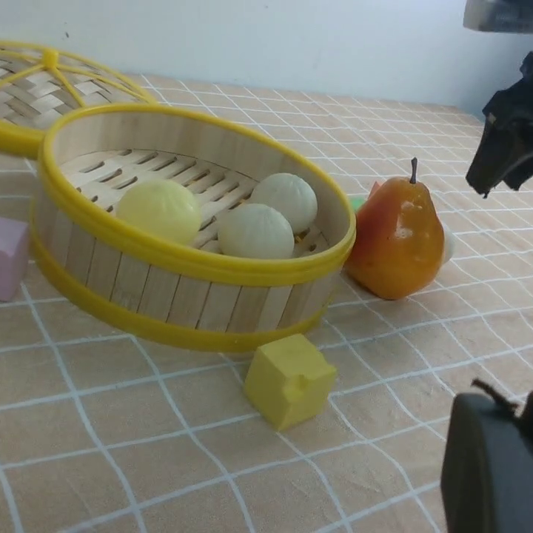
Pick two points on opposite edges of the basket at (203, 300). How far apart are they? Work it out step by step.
Physical size ≈ 19.3 cm
Opposite edges: (40, 181), (336, 279)
Apparent size = sqrt((336 - 40)^2 + (279 - 181)^2) = 312 px
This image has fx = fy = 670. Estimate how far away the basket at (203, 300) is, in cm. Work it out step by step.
Depth = focal length * physical size / apparent size = 670 * 19.3 / 312 = 41.4 cm
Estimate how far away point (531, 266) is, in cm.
66.3
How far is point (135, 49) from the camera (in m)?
0.77
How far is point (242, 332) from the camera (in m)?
0.41
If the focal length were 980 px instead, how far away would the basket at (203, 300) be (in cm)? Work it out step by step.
Depth = focal length * physical size / apparent size = 980 * 19.3 / 312 = 60.6 cm
